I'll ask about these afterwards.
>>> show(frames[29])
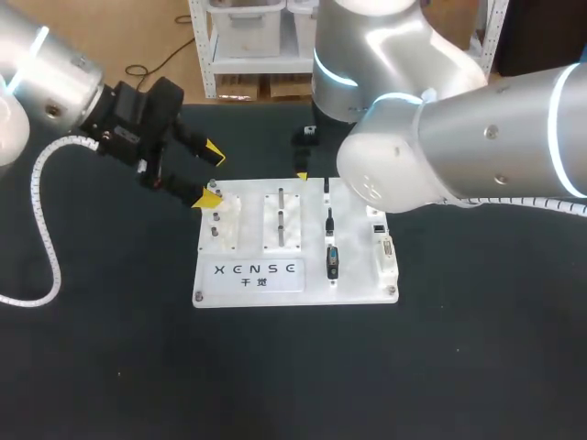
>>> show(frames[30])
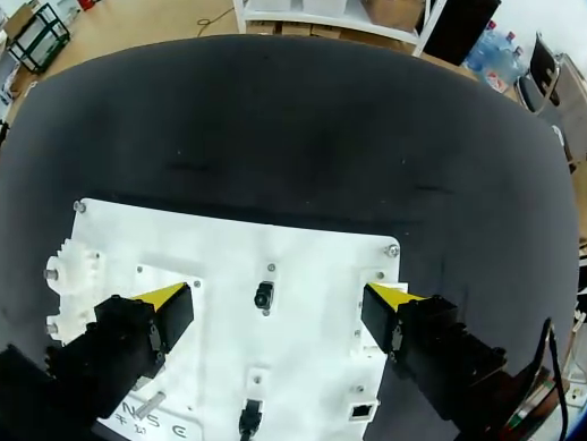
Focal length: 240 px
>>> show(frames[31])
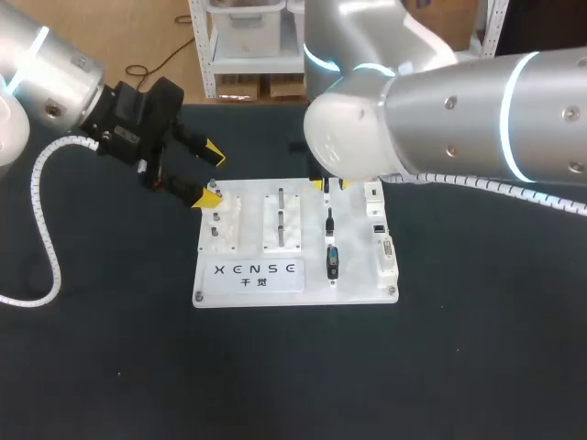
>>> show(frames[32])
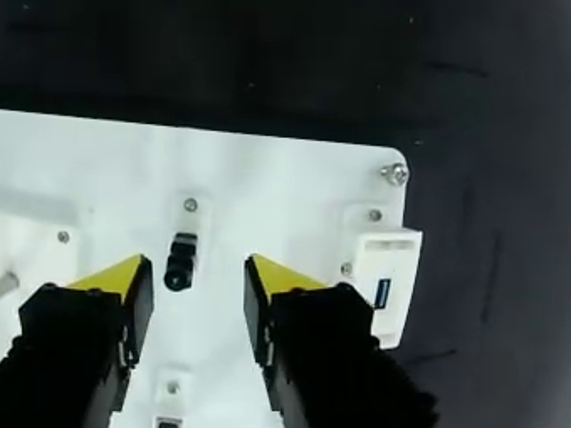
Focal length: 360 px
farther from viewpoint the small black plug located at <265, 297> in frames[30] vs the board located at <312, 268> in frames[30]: The board
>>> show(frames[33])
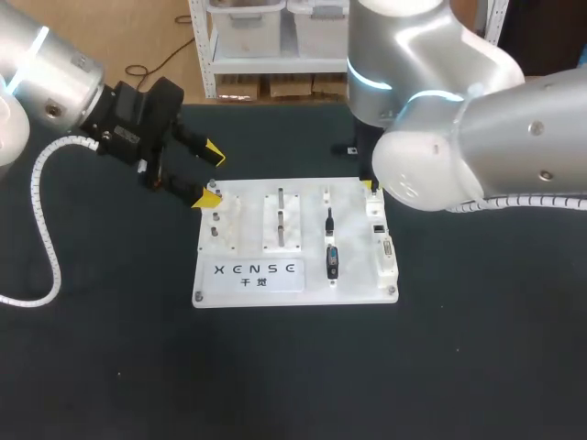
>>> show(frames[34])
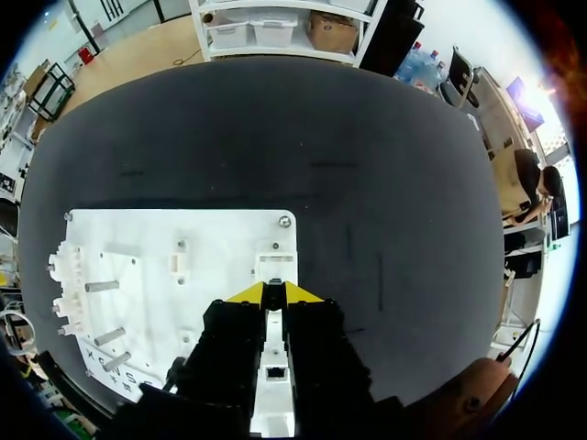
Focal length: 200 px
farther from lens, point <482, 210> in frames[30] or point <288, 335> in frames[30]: Point <482, 210> in frames[30]
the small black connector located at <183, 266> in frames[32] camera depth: 0.10 m
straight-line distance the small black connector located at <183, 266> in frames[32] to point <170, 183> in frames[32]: 0.05 m
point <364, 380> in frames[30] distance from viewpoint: 0.15 m
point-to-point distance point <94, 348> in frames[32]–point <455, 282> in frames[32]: 0.17 m
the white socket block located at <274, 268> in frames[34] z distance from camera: 0.13 m
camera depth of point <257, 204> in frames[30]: 0.18 m
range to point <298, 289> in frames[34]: 0.10 m
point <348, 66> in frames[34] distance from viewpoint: 0.21 m
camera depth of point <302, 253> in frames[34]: 0.16 m
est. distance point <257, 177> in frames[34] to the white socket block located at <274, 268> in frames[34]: 0.08 m
